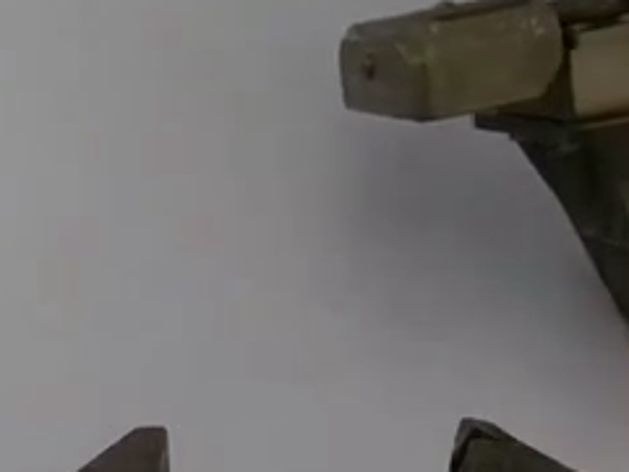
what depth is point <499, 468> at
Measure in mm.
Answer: Approximately 88 millimetres
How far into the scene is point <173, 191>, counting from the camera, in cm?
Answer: Approximately 24.6 centimetres
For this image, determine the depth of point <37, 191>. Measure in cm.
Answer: Approximately 23.8 centimetres
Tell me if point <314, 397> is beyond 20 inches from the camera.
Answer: No
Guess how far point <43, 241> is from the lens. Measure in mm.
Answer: Approximately 232 millimetres
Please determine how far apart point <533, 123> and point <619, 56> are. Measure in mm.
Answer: Approximately 27 millimetres
